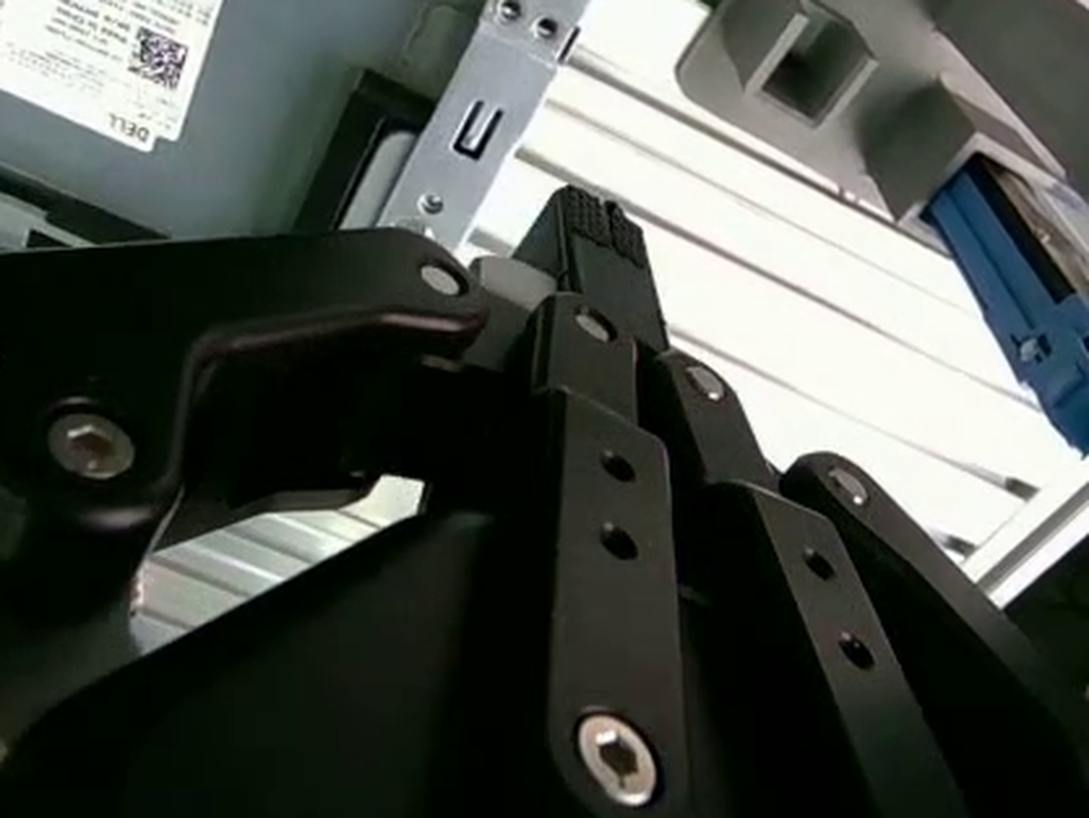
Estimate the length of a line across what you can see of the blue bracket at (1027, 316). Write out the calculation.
Real span ≈ 2.1 cm
Opposite edges: (996, 335), (1073, 291)
Span in the image = √((1073 - 996)² + (335 - 291)²) = 89 px
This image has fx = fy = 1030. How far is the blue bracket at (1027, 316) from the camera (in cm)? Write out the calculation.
Distance from the camera = focal length · real span / span in the image = 1030 · 2.1 / 89 = 24.3 cm
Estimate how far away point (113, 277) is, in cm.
9.0
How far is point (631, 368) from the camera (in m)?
0.120
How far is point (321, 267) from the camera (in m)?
0.107
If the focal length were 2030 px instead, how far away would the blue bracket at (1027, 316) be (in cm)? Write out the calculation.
Distance from the camera = focal length · real span / span in the image = 2030 · 2.1 / 89 = 47.9 cm
